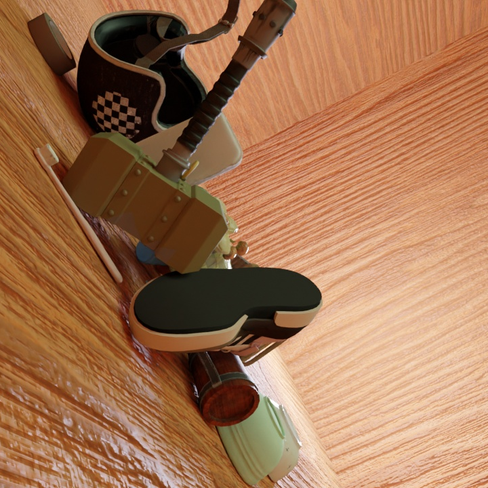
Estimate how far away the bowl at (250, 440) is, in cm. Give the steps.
Edges: (218, 426), (255, 485)
Physical size ≈ 10.3 cm
Apparent size = sqrt((255 - 218)^2 + (485 - 426)^2) = 70 px
Focal length ≈ 620 px
Distance = focal length * physical size / apparent size = 620 * 10.3 / 70 = 91.2 cm
